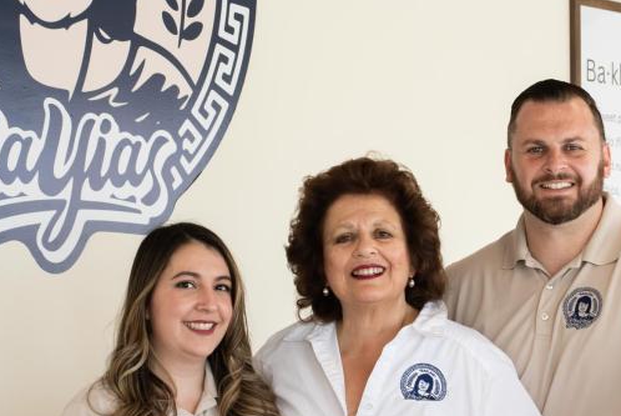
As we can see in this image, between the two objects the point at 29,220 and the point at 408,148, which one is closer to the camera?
the point at 29,220

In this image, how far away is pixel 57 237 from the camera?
3.18 meters

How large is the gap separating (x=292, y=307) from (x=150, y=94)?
2.49 ft

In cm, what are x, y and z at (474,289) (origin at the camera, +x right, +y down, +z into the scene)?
(38, 19, 311)

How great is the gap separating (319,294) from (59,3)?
0.96 meters

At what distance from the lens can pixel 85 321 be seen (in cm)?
324

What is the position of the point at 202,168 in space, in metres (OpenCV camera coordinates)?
(-0.28, -0.10, 3.46)

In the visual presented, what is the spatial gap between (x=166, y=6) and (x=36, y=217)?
63 centimetres

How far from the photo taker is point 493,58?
427 centimetres

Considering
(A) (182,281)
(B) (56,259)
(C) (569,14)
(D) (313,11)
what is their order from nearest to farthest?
(A) (182,281) → (B) (56,259) → (D) (313,11) → (C) (569,14)

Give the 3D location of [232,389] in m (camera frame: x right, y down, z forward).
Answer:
(-0.15, 0.35, 2.63)

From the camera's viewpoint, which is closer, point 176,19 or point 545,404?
point 545,404

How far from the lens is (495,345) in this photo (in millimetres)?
2924

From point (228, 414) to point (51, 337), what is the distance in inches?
28.7

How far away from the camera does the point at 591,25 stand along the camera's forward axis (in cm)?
462

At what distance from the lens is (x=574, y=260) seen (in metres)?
2.96

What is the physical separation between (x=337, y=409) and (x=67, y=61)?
3.71 feet

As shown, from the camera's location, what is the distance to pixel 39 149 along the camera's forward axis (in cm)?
313

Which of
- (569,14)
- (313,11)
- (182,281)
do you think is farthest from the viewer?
(569,14)

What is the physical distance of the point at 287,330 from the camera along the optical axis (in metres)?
2.84

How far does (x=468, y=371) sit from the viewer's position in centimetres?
260

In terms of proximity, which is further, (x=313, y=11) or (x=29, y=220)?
(x=313, y=11)

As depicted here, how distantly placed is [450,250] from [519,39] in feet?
2.47
